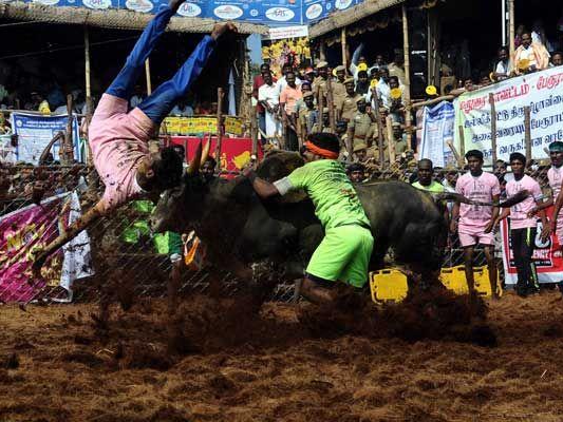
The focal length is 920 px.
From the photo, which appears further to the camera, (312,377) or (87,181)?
(87,181)

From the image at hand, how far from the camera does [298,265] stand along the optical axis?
23.0 ft

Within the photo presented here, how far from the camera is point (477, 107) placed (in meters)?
15.2

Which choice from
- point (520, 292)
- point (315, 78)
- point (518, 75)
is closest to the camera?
point (520, 292)

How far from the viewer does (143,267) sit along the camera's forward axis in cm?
998

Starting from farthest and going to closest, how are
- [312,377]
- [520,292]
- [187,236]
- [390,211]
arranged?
[520,292]
[187,236]
[390,211]
[312,377]

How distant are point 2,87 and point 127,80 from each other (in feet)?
48.6

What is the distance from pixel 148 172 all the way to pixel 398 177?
564 centimetres

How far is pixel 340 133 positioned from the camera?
16.3 meters

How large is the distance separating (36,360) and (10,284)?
484 centimetres

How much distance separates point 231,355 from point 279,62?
18754 millimetres

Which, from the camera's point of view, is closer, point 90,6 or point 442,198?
point 442,198

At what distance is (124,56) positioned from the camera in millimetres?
23494

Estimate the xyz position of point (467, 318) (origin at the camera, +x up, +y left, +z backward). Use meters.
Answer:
(-0.77, -1.34, -6.58)

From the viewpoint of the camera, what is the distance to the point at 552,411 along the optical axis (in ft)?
13.8

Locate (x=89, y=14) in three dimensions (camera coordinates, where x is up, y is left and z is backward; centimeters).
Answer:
(434, 424, -2026)

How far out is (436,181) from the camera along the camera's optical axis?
1161 centimetres

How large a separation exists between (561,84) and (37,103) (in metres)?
12.0

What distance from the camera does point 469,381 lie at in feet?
16.1

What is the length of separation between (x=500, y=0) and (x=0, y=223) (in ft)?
42.4

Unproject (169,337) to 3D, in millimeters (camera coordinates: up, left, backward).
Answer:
(-844, 749, -6140)

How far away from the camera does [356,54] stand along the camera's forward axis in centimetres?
2194
